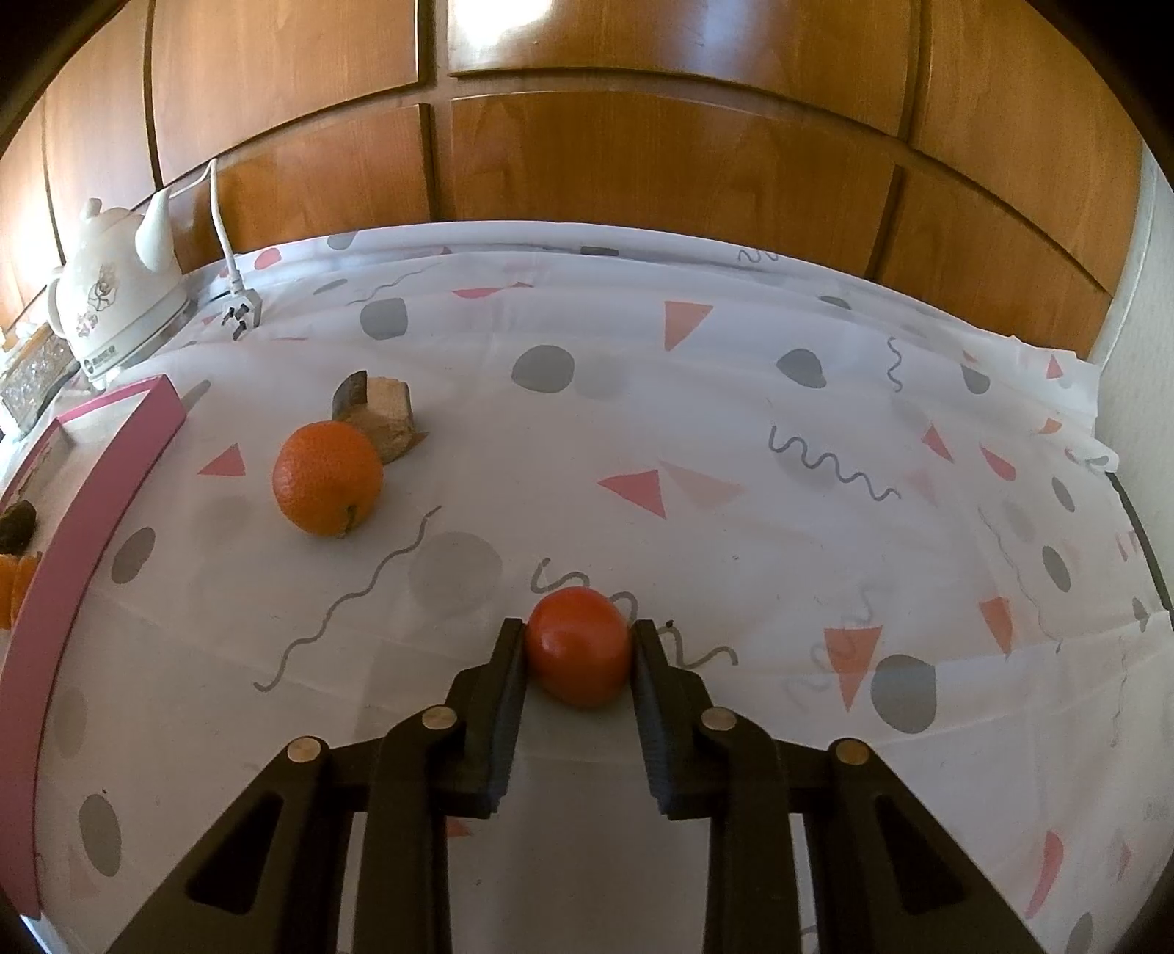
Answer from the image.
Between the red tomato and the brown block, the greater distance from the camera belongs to the brown block.
